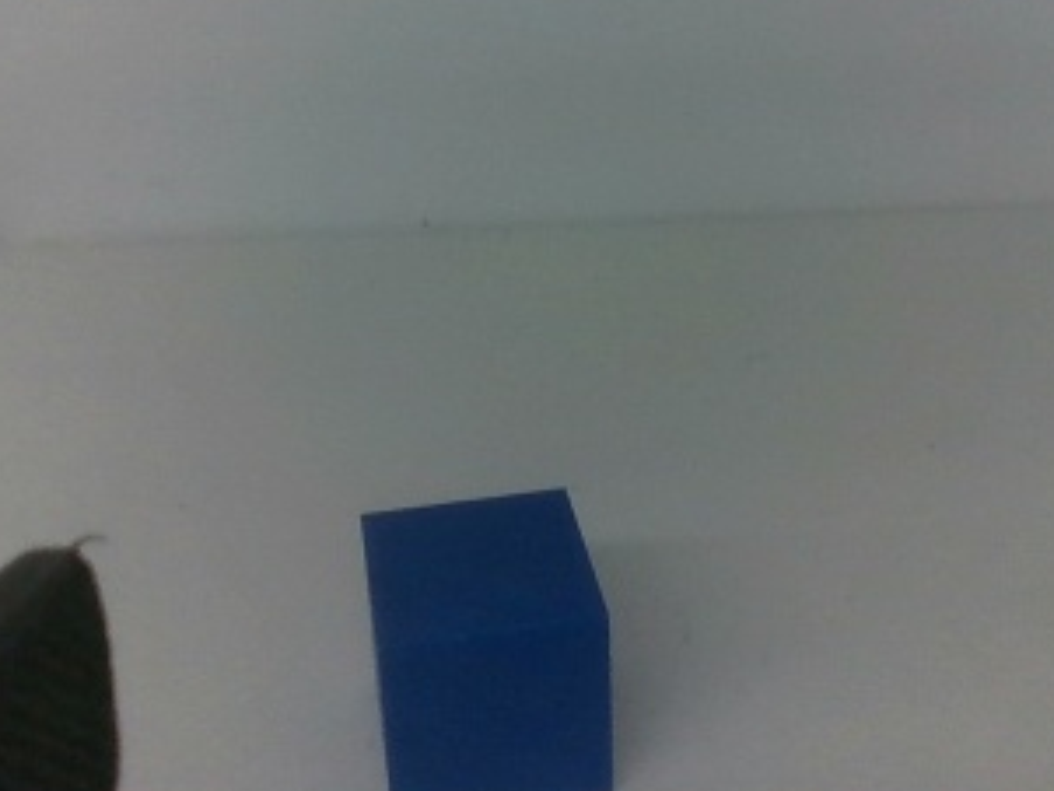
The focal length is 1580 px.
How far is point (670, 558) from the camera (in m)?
0.44
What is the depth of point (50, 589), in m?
0.11
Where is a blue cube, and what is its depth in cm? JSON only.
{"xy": [484, 656], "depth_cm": 32.8}
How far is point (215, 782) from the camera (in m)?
0.37
